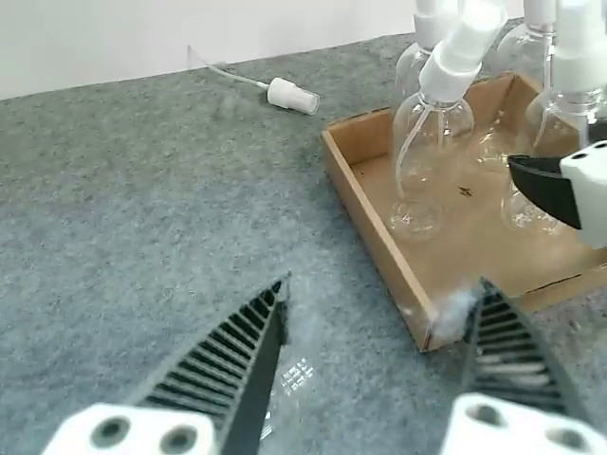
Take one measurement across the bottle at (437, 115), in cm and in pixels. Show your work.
Actual size ≈ 3.9 cm
Opposite edges: (401, 104), (473, 127)
Apparent size = √((473 - 401)² + (127 - 104)²) = 76 px
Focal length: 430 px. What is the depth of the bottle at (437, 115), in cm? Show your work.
Distance from the camera = focal length × actual size / apparent size = 430 × 3.9 / 76 = 22.1 cm
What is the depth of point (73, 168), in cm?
35.3
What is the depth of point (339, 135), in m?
0.300
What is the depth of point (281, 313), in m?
0.124
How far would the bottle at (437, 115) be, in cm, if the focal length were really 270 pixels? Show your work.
Distance from the camera = focal length × actual size / apparent size = 270 × 3.9 / 76 = 13.9 cm
